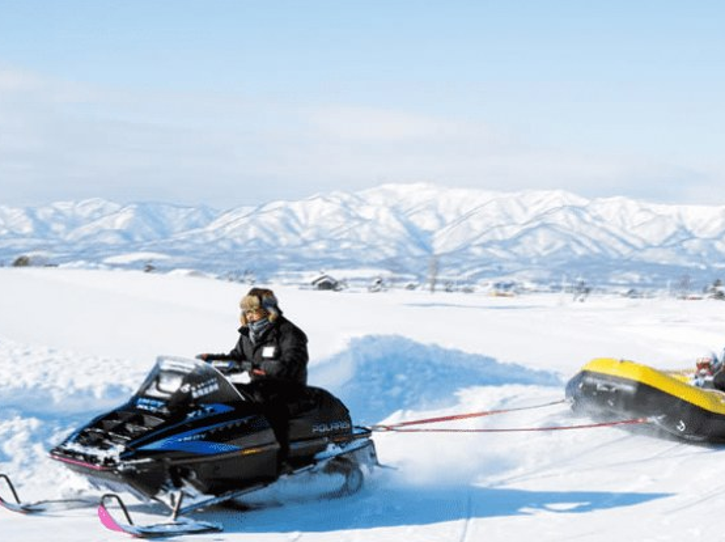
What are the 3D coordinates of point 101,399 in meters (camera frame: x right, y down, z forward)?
(-2.50, 1.24, 9.84)

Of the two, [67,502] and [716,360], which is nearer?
[67,502]

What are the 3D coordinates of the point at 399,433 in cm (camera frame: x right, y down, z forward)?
(38, 165, 1026)

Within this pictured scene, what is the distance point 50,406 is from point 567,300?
43.9 metres

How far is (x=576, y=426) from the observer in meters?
10.3

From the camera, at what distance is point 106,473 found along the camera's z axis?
6364 millimetres

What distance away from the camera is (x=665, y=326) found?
28.5 m

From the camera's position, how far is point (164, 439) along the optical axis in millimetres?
6553

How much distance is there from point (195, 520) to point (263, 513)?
553 millimetres

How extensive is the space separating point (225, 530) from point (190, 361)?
1161 millimetres

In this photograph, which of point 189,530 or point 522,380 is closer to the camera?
point 189,530

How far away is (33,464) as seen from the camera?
327 inches

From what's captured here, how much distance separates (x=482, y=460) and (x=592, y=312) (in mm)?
27329

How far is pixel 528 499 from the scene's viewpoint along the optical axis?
7894mm

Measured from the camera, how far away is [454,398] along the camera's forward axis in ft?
40.8

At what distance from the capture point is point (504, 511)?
746 cm

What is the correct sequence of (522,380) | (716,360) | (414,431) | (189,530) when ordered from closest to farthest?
(189,530) → (414,431) → (716,360) → (522,380)

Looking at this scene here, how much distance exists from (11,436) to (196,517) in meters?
2.46

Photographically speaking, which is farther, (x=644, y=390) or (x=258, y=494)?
(x=644, y=390)

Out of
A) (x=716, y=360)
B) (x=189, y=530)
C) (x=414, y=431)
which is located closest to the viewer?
(x=189, y=530)

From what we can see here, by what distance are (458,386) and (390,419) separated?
5.60 ft

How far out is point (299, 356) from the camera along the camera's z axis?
7.36 m

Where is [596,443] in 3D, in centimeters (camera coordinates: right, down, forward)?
(235, 173, 1011)
